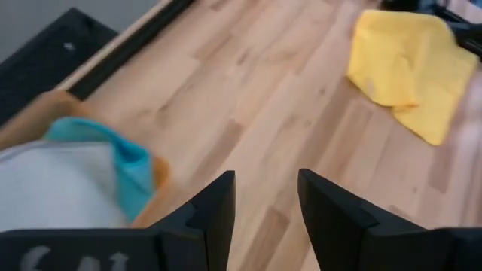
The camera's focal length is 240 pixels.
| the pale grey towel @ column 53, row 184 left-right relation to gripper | left |
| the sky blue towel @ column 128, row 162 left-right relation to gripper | left |
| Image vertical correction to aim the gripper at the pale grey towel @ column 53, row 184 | down |
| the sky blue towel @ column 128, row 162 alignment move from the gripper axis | left by 0.143 m and down by 0.067 m |
